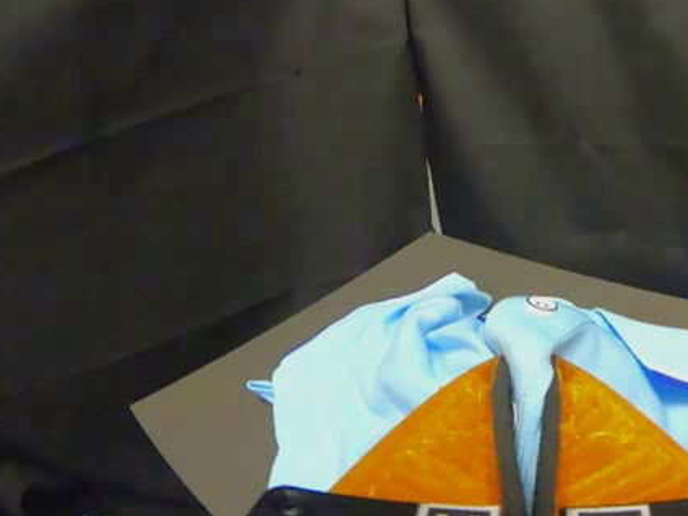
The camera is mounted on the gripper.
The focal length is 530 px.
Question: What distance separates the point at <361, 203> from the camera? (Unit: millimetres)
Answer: Roughly 854 millimetres from the viewpoint.

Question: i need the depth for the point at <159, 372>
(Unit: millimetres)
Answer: 844 millimetres from the camera.

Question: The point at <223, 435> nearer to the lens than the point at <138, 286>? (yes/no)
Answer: yes

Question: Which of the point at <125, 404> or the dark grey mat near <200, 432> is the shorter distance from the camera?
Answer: The nearer one is the dark grey mat near <200, 432>.

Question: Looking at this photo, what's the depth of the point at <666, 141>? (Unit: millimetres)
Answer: Maybe 664 millimetres.

